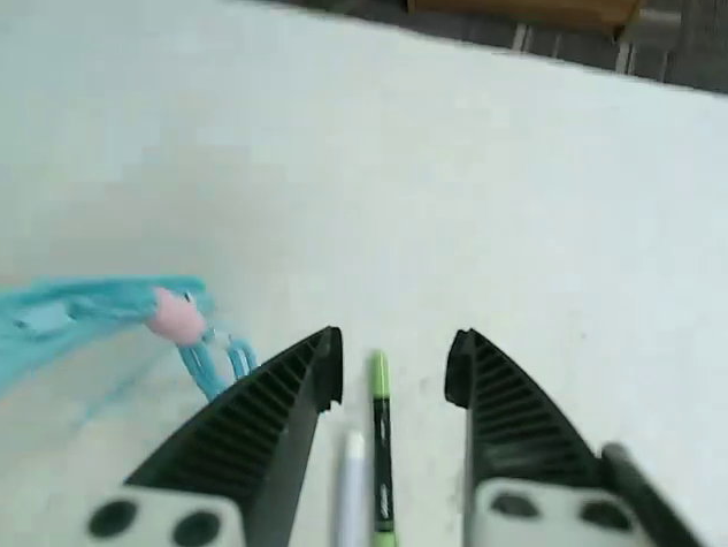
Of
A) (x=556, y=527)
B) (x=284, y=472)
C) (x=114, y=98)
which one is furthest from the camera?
(x=114, y=98)

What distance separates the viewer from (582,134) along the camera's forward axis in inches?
15.08

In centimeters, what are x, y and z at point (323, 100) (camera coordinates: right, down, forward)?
(-3.3, -14.0, 42.2)

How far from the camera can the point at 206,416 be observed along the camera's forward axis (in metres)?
0.10

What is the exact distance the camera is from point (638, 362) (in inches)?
12.43

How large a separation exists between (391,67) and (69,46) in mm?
297

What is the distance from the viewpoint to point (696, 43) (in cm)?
134.9

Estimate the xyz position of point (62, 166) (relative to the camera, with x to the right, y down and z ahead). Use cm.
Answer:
(-23.7, -8.4, 41.4)

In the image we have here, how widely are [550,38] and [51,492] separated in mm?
1491

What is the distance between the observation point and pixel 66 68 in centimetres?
46.5

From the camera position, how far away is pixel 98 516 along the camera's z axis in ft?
0.24

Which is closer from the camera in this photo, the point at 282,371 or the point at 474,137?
the point at 282,371

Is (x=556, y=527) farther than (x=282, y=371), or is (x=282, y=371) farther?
(x=282, y=371)

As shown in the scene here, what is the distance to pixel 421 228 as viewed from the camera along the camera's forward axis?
0.37 meters

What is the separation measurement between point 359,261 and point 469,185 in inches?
3.91

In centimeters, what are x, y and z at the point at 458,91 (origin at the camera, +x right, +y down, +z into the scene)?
(7.5, -14.5, 41.2)

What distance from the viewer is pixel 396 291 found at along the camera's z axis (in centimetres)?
34.9

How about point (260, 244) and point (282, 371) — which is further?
point (260, 244)

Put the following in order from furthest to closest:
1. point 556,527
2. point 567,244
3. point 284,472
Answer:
1. point 567,244
2. point 284,472
3. point 556,527

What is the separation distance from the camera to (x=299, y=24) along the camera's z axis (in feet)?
1.51

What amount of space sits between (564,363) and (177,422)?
0.24m

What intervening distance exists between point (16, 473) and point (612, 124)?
1.523ft
